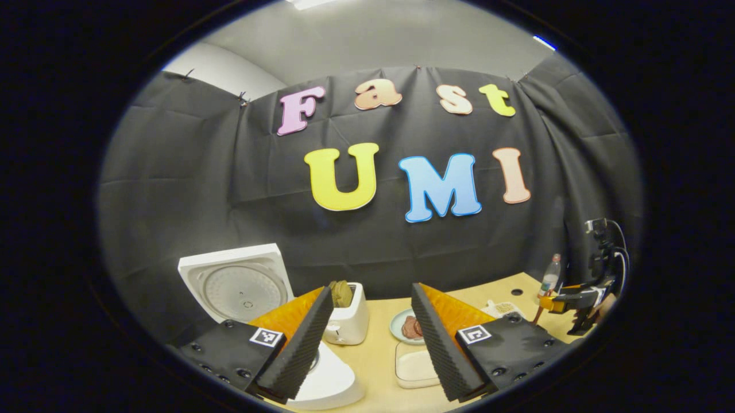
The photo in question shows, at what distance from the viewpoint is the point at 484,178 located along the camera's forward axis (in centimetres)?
71.4

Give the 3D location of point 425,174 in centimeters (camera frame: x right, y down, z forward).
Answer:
(25.4, -17.9, 77.9)

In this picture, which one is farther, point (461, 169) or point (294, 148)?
point (294, 148)

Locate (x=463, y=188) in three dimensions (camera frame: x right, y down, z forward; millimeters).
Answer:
(431, -110, 744)

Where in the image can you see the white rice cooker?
(321, 382)

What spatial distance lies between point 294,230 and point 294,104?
840 millimetres

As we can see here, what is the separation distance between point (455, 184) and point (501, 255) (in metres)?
0.469

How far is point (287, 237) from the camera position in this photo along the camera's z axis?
850 millimetres

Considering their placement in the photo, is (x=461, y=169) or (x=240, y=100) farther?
(x=240, y=100)

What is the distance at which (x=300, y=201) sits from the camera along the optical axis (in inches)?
33.41

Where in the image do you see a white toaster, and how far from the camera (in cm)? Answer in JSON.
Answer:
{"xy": [347, 320], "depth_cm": 42.5}

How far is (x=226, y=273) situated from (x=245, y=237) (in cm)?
71.8

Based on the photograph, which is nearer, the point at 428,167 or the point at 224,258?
the point at 224,258

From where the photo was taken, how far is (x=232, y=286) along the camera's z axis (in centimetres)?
29.0

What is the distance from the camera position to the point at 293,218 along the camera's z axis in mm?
850

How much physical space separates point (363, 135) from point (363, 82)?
1.398ft

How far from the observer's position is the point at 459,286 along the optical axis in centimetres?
75.5

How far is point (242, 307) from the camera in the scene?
307mm

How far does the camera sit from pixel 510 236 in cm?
69.4
